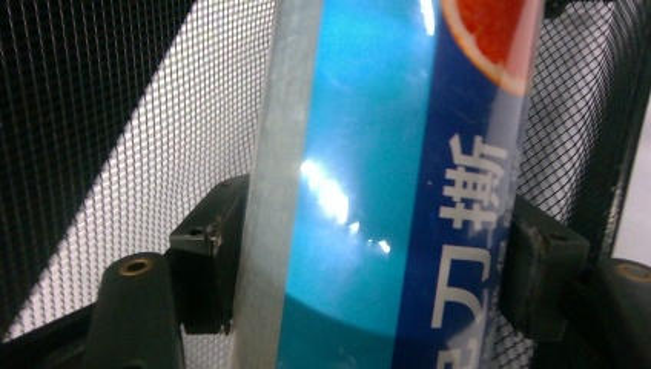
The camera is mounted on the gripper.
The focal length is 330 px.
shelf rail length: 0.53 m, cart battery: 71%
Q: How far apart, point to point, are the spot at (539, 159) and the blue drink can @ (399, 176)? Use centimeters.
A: Roughly 12.6 cm in a straight line.
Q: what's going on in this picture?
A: a shiny blue package with white chinese characters and a citrus slice on it sits between two black gripper fingers, with mesh netting behind it.
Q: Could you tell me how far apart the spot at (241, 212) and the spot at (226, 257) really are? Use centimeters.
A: About 1.2 cm.
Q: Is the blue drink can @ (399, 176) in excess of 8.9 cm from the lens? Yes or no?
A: No
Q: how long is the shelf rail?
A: 0.53 m
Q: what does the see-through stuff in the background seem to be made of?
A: it looks like a woven mesh or netting.
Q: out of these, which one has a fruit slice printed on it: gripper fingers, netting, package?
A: package
